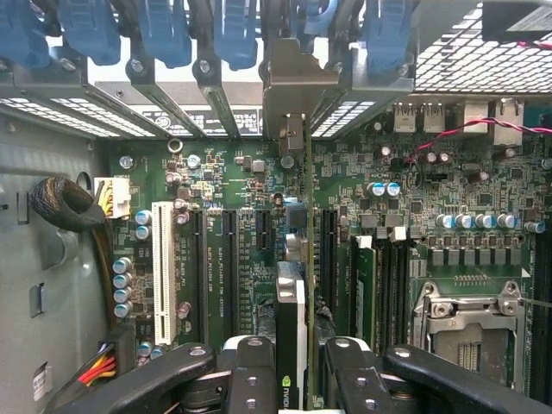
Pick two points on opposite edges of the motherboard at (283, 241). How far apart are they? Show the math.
Physical size: about 27.3 cm
Edges: (114, 229), (534, 259)
Size in pixels = sqrt((534 - 114)^2 + (259 - 229)^2) = 421 px
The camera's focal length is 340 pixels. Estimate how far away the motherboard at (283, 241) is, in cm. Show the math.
Distance = focal length * physical size / size in pixels = 340 * 27.3 / 421 = 22.0 cm
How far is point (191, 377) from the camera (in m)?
0.090
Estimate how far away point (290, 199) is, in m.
0.212
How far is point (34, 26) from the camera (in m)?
0.091
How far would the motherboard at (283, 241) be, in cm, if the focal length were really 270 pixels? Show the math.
Distance = focal length * physical size / size in pixels = 270 * 27.3 / 421 = 17.5 cm
